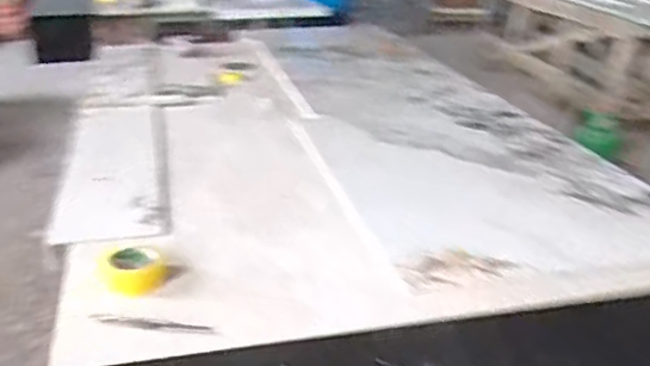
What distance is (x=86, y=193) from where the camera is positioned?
1.571 meters

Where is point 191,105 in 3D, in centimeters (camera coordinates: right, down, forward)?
(-40.3, -23.4, 202.6)

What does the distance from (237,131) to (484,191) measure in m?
0.706

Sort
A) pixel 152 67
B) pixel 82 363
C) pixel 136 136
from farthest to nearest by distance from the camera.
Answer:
1. pixel 152 67
2. pixel 136 136
3. pixel 82 363

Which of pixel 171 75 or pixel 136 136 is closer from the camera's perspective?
pixel 136 136

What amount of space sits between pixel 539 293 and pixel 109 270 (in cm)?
73.9

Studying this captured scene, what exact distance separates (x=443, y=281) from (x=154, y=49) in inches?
73.31

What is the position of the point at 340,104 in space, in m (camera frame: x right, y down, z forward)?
(0.048, -0.246, 2.116)

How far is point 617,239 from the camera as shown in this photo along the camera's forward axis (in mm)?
1343

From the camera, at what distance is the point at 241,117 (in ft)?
6.445

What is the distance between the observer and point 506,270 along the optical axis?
4.026ft

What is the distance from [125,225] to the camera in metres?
1.368

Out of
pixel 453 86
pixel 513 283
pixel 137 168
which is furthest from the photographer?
pixel 453 86

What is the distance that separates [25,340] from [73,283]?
1.661 m

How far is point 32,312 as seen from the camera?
261.2 centimetres

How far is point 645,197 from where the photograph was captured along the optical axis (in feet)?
4.934

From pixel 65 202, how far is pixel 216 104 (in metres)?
0.642

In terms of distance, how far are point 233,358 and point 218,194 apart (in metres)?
0.590

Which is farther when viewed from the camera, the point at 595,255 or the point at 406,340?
the point at 595,255

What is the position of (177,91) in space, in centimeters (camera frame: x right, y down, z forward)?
(-46.8, -29.1, 212.5)

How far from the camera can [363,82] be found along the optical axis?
7.648ft

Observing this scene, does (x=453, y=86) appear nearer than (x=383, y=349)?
No

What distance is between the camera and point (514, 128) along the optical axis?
6.239ft
